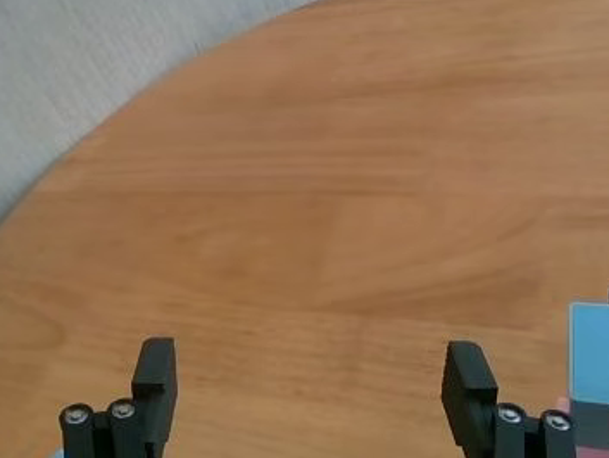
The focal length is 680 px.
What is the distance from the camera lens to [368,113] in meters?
0.414

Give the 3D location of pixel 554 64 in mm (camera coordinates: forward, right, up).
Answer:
(390, 143, 94)

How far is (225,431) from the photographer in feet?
0.991

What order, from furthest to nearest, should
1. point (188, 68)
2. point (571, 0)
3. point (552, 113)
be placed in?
point (188, 68)
point (571, 0)
point (552, 113)

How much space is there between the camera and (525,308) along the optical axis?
0.974 feet

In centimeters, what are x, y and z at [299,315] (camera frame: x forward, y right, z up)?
(33.1, -0.3, -4.1)

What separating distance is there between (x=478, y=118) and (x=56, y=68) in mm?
290

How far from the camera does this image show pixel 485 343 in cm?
29.2

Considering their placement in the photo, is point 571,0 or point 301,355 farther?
point 571,0

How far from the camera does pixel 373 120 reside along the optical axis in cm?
40.8

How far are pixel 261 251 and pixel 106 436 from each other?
0.749 ft

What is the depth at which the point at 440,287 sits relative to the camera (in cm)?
31.6

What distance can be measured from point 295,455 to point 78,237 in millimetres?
215

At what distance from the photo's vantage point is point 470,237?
330mm

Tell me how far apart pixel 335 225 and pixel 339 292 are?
4.4 centimetres

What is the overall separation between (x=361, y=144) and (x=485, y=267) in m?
0.116

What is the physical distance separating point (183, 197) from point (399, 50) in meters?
0.172

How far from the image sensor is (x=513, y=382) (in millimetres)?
277

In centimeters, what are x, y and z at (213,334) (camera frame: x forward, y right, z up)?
(33.9, -4.6, -5.2)

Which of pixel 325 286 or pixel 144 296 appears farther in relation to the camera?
pixel 144 296

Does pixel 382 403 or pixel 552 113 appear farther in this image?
pixel 552 113

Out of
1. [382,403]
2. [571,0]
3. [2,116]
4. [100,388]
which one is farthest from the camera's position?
[2,116]

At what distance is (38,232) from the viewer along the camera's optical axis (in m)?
0.440
